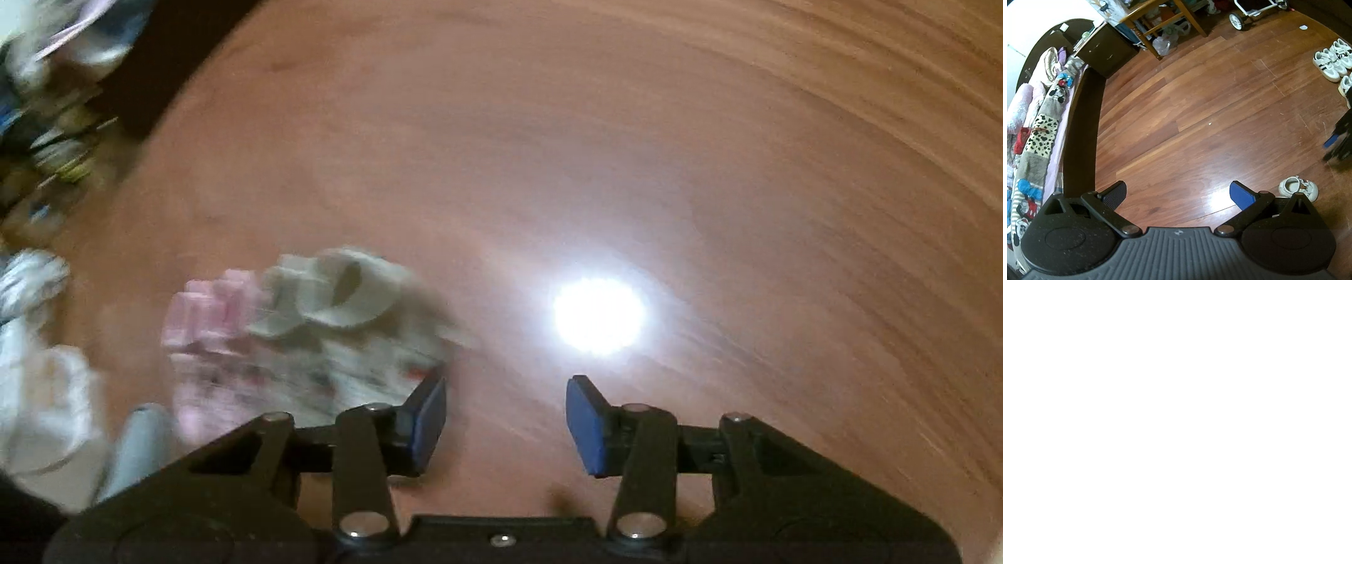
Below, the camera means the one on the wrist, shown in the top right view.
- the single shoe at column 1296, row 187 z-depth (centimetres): 35.0
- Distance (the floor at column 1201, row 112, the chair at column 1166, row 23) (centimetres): 68.5
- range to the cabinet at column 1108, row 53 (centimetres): 128.7
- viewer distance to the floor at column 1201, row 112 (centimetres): 69.5
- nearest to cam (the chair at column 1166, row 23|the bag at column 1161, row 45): chair
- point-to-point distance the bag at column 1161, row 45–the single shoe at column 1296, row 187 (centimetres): 121.6
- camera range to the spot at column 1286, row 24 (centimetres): 60.8
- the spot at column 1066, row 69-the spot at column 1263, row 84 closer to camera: spot at column 1263, row 84
